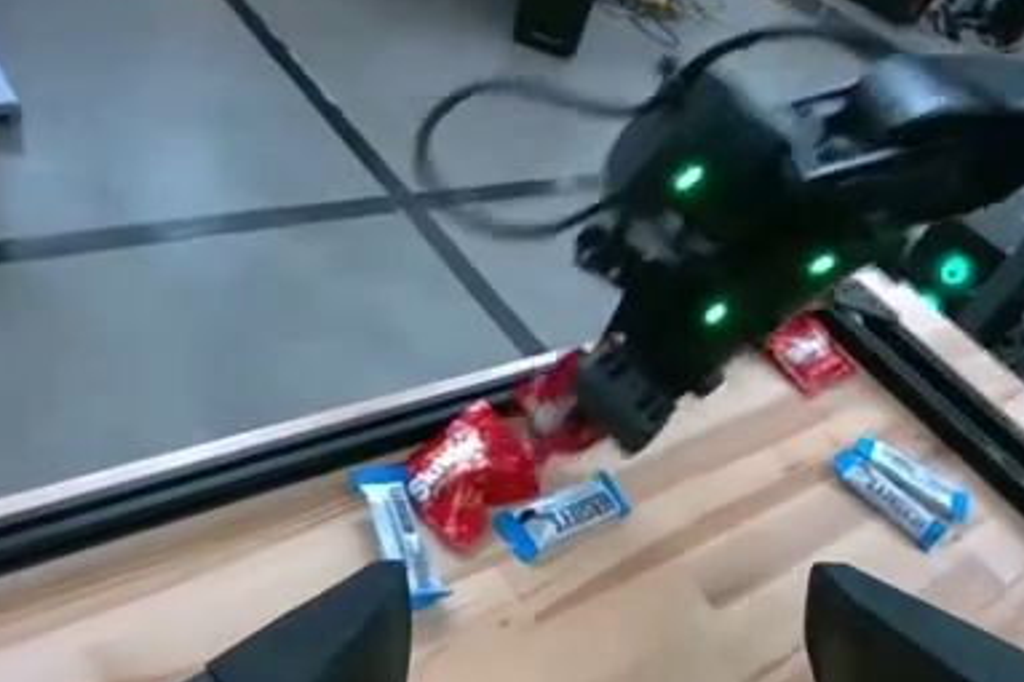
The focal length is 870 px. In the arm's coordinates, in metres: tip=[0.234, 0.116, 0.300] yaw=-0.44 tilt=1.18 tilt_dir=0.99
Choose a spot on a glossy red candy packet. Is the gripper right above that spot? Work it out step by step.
Glossy red candy packet: at (471, 466)
Going straight down, the gripper lands: below the picture
Gap right in the picture ~ 0.037 m
Gap up in the picture ~ 0.309 m
Picture right, in the arm's axes = (cos(yaw), sin(yaw)) = (cos(-0.44), sin(-0.44)) = (0.905, -0.426)
Picture up, in the arm's axes = (-sin(yaw), cos(yaw)) = (0.426, 0.905)
Move = gap right * picture right + gap up * picture up = 0.037 * (0.905, -0.426) + 0.309 * (0.426, 0.905) = (0.165, 0.264) m
Target = tip + move = (0.234, 0.116) + (0.165, 0.264) = (0.399, 0.380) m
Distance to move = sqrt(0.165**2 + 0.264**2) = 0.311 m
Lined up (within 0.02 m)? 0.311 >= 0.02, so no
